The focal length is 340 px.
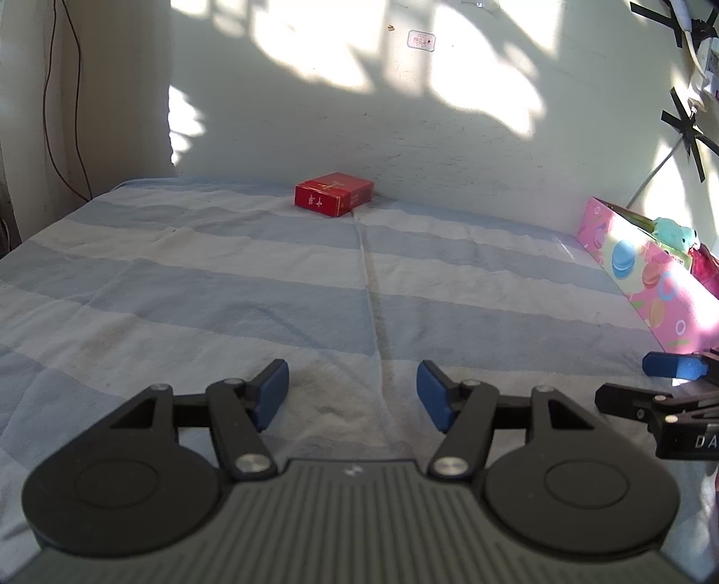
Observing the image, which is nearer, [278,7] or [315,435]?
[315,435]

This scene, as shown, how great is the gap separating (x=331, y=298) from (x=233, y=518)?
18.3 centimetres

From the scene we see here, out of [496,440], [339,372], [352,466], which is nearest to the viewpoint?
[352,466]

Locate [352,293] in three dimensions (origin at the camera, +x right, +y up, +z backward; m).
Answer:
(0.001, -0.003, -0.232)

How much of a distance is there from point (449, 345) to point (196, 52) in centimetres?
46.2

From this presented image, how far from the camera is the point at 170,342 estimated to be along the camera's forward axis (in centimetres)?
17.2

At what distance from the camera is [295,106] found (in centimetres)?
38.1

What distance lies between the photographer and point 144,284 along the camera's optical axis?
213 millimetres

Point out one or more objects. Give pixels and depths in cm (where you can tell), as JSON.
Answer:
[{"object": "red pack", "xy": [335, 193], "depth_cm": 34.2}, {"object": "teal plush toy", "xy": [674, 227]}]

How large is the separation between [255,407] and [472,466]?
0.065 meters

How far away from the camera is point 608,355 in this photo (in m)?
0.196

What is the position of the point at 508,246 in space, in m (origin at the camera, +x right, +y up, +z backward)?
(0.172, 0.046, -0.339)

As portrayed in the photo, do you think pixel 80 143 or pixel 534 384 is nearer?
pixel 534 384

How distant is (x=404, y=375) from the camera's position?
0.174 meters

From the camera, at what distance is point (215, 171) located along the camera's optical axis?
433 mm

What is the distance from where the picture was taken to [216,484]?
0.171 ft

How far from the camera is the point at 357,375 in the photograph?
0.559 ft

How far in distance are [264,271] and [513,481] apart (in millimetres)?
221
